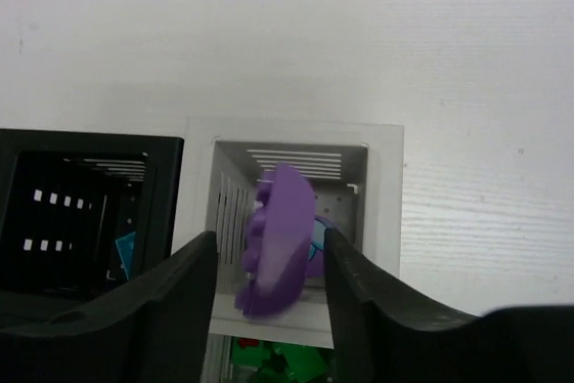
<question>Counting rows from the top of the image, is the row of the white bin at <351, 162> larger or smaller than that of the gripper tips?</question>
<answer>smaller</answer>
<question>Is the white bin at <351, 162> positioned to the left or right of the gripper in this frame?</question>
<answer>right</answer>
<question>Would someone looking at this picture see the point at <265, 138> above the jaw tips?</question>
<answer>yes</answer>
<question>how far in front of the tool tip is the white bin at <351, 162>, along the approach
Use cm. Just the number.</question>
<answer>7.1</answer>
